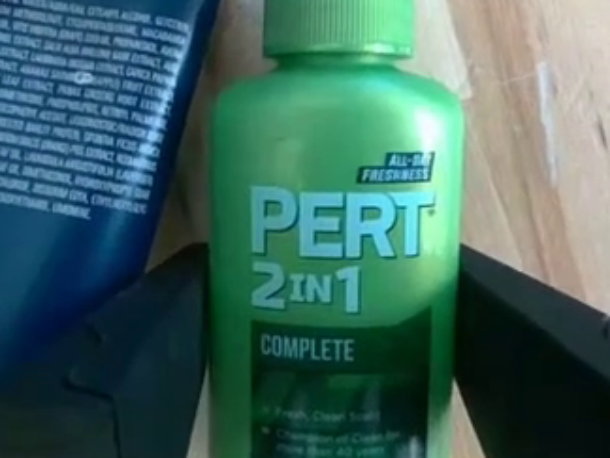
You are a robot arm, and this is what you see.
For the gripper to distance itself from the navy tube, does it need to move left or right?
Answer:
right
If the robot picked up the green PERT bottle, which horizontal direction would it need to carry it to reach the navy tube?
Answer:
left
can you tell me if the green PERT bottle is down or up from the navy tube in the picture?
Answer:
down
